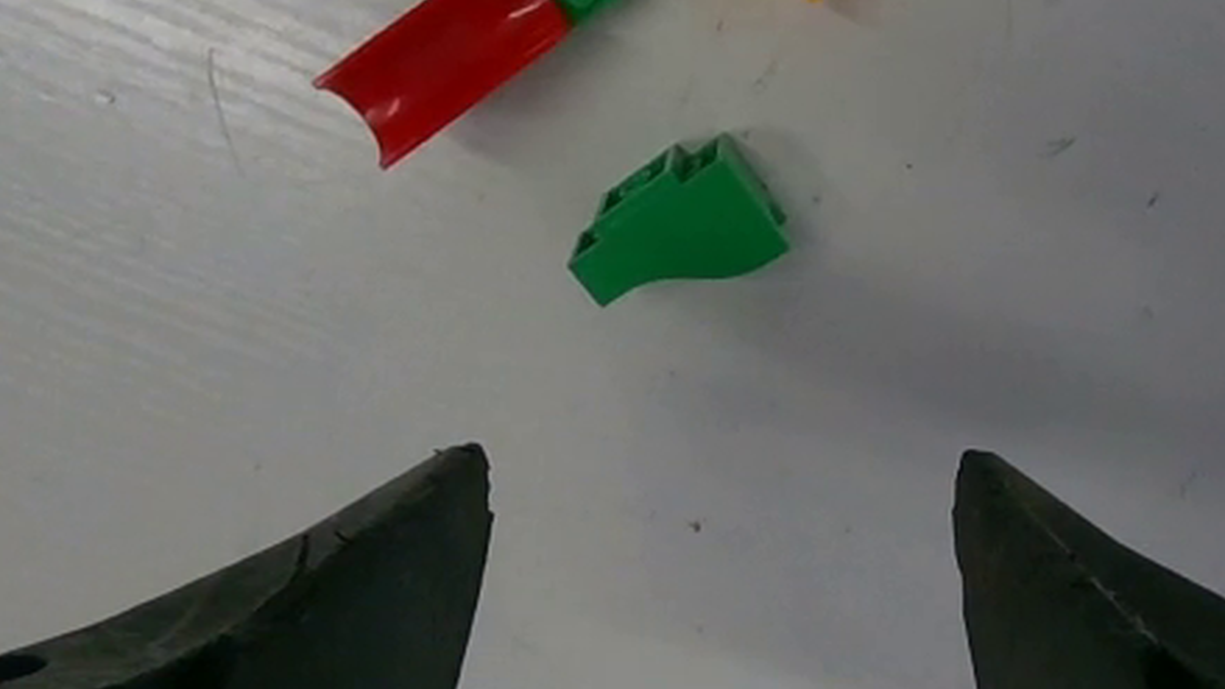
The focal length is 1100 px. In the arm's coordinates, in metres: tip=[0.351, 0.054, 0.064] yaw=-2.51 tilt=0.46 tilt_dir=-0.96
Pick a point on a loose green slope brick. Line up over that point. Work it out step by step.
Loose green slope brick: pixel (679, 218)
Spot straight below the gripper: (727, 320)
Error right in the picture ≈ -0.007 m
Error up in the picture ≈ 0.024 m
Picture right, in the arm's axes = (cos(yaw), sin(yaw)) = (cos(-2.51), sin(-2.51)) = (-0.807, -0.590)
Picture up, in the arm's axes = (-sin(yaw), cos(yaw)) = (0.590, -0.807)
Move = error right · picture right + error up · picture up = -0.007 · (-0.807, -0.590) + 0.024 · (0.590, -0.807) = (0.020, -0.015) m
Goal = tip + move = (0.351, 0.054) + (0.020, -0.015) = (0.371, 0.039) m
Length of the move = √(0.020² + (-0.015)²) = 0.025 m
Lined up before the move (within 0.02 m)? 0.025 ≥ 0.02, so no
